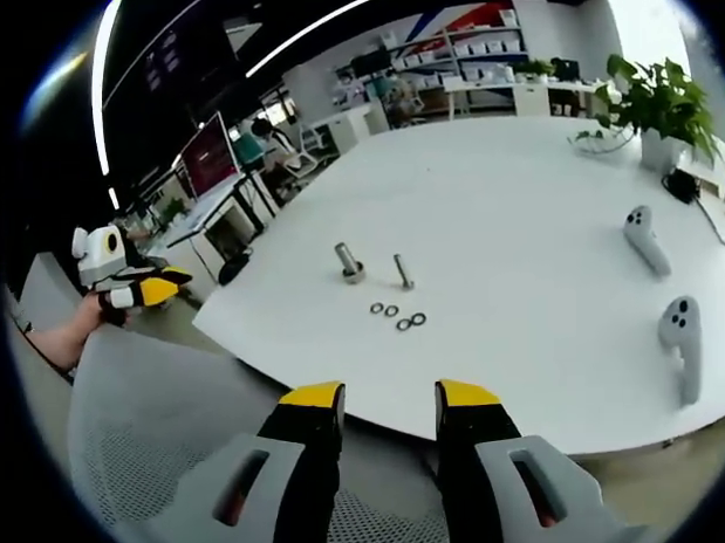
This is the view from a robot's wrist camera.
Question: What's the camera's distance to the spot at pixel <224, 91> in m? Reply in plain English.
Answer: About 2.85 m from the camera.

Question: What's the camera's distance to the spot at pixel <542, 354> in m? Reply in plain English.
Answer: About 0.20 m from the camera.

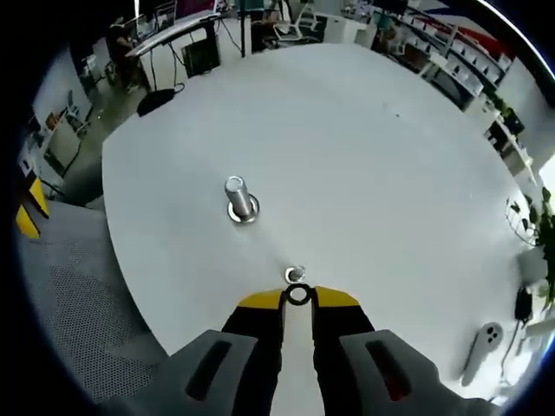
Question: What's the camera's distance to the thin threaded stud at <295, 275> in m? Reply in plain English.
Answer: About 0.19 m from the camera.

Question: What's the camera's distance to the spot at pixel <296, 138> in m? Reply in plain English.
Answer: About 0.27 m from the camera.

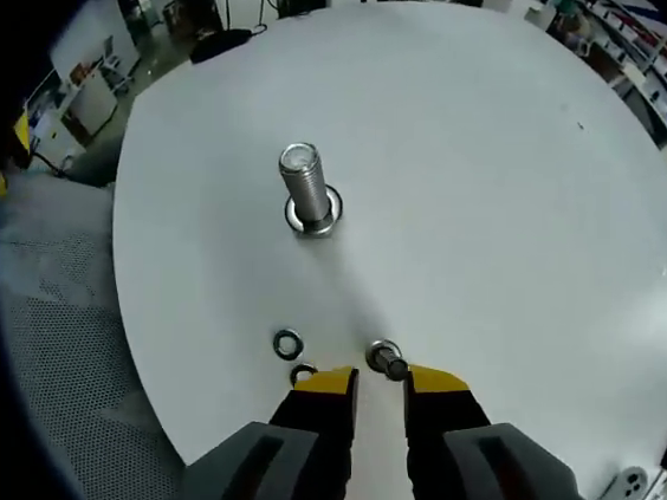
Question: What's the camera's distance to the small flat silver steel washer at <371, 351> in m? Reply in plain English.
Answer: About 0.14 m from the camera.

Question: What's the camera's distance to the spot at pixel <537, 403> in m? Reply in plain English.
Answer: About 0.11 m from the camera.

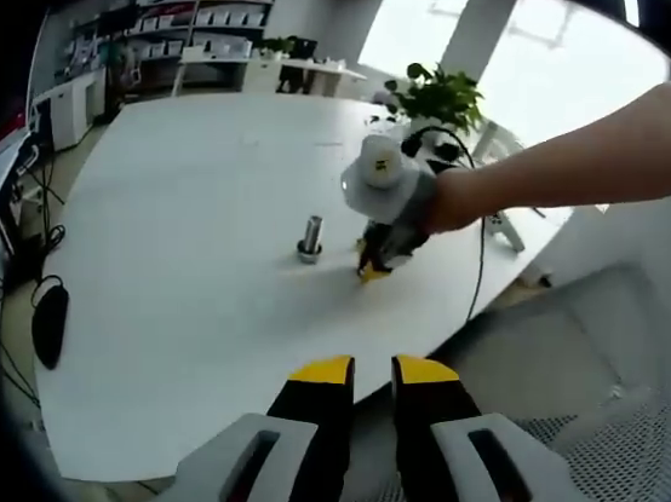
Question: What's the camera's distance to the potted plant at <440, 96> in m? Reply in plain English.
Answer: About 0.81 m from the camera.

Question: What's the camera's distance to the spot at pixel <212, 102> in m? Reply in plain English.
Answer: About 0.79 m from the camera.

